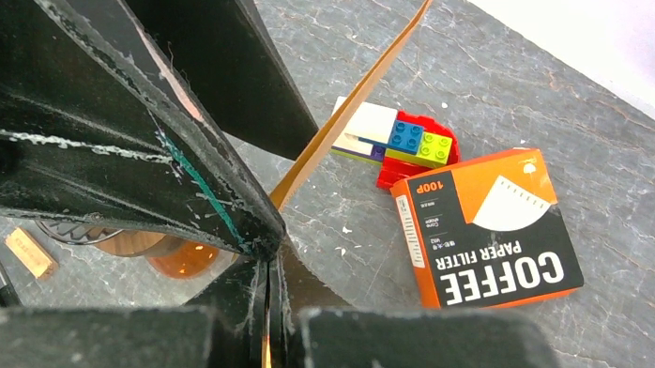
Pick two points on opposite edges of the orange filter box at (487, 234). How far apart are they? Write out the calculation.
Physical size ~ 14.0 cm
Edges: (410, 256), (560, 215)
Size in the image = sqrt((560 - 410)**2 + (256 - 215)**2) = 156 px
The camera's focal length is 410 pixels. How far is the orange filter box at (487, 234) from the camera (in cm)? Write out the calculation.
Distance = focal length * physical size / size in the image = 410 * 14.0 / 156 = 36.8 cm
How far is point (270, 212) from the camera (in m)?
0.10
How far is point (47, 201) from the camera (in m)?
0.10
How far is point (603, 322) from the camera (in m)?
0.40
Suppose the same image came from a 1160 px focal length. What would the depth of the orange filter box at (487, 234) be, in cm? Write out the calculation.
Distance = focal length * physical size / size in the image = 1160 * 14.0 / 156 = 104.1 cm
